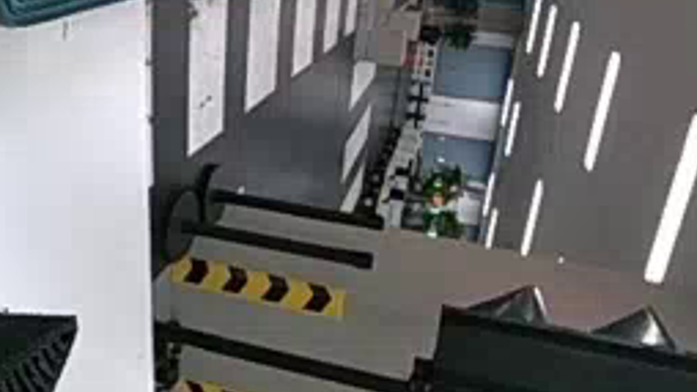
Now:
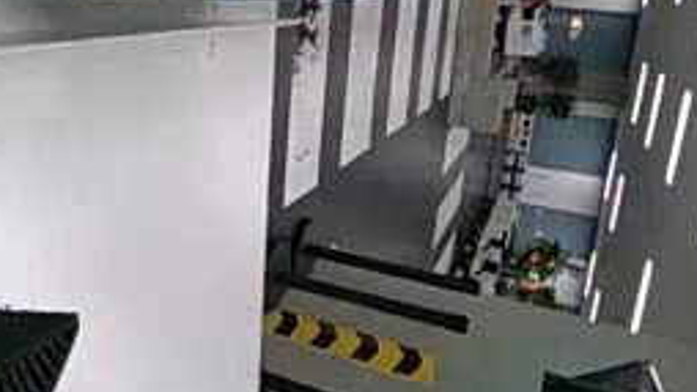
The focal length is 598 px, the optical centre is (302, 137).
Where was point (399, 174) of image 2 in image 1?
[305, 112]
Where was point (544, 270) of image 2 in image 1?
[447, 194]
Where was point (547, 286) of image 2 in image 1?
[449, 209]
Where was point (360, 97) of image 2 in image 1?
[264, 37]
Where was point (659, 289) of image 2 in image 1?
[548, 207]
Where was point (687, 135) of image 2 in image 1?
[574, 65]
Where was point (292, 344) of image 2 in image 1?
[202, 290]
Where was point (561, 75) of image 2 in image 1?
[462, 6]
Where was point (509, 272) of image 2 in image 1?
[414, 198]
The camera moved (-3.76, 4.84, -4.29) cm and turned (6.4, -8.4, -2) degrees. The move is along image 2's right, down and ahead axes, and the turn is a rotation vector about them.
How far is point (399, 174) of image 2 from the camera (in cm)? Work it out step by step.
Same point in image 1: (305, 112)
Lens distortion: small
Corrected for the turn = (305, 112) rotated by (-6.4, 8.4, 2) degrees = (393, 181)
Shift in y = 181 − 174 = 7 px, too small to triangulate
Depth ≈ 489.6 cm
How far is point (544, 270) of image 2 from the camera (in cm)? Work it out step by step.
Same point in image 1: (447, 194)
Lens distortion: small
Corrected for the turn = (447, 194) rotated by (-6.4, 8.4, 2) degrees = (544, 274)
Shift in y = 274 − 270 = 4 px, too small to triangulate
Depth ≈ 1030.7 cm
